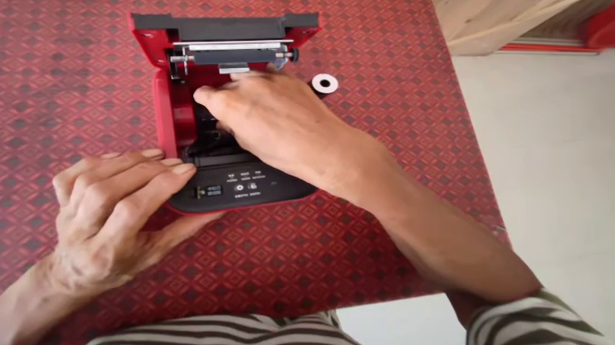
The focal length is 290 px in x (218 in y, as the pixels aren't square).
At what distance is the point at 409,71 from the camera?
1.296 feet

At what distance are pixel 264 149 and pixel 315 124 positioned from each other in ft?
0.12

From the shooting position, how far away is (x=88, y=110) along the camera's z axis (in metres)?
0.26

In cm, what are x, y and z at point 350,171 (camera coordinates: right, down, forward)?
(2.4, -0.2, 18.3)

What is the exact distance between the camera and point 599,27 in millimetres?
1595

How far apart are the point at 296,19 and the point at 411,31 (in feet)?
1.01

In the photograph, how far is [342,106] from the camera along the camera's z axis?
14.25 inches

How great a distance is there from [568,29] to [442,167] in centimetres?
196.6

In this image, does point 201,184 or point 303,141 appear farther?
point 201,184

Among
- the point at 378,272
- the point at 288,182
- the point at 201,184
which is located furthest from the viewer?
the point at 378,272

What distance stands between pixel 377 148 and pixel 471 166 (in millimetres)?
282

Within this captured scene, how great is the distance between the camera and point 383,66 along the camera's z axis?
0.38 m

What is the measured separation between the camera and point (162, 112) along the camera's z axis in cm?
20.6

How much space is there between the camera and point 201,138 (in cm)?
23.2

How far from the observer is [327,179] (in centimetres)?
18.5

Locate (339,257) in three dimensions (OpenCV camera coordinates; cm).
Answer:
(2.9, 11.3, 35.4)

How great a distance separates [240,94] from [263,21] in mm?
65

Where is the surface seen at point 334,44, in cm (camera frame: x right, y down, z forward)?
(3.9, -22.2, 35.7)

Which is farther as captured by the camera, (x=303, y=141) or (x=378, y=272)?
(x=378, y=272)

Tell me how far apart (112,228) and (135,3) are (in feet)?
1.09

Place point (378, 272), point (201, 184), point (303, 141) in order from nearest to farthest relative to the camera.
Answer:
point (303, 141) < point (201, 184) < point (378, 272)

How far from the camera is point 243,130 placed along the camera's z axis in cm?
18.2

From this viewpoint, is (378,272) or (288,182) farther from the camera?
(378,272)
